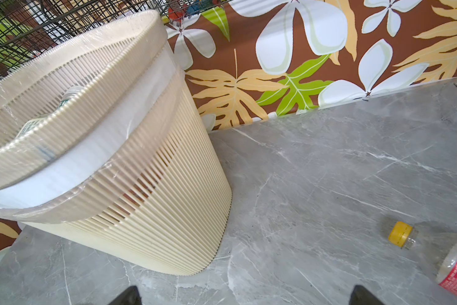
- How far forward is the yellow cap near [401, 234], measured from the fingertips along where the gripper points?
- 0.150 metres
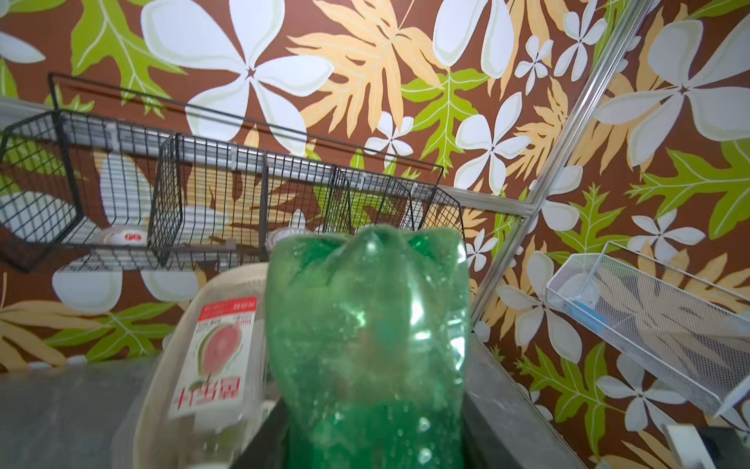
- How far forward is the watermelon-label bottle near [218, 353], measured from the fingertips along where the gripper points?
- 0.090 metres
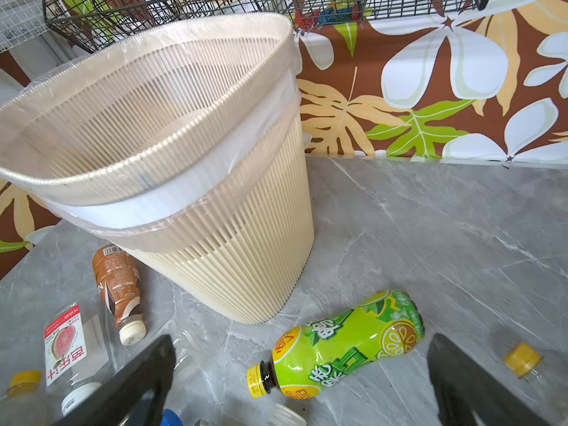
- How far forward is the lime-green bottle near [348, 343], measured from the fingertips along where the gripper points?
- 0.121 metres
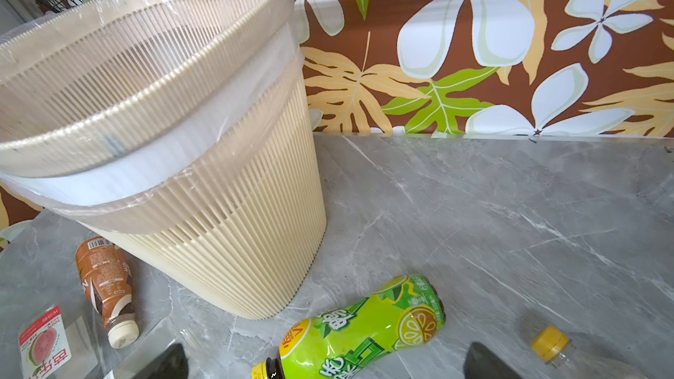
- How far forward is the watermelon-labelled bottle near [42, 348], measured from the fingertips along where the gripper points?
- 0.167 metres
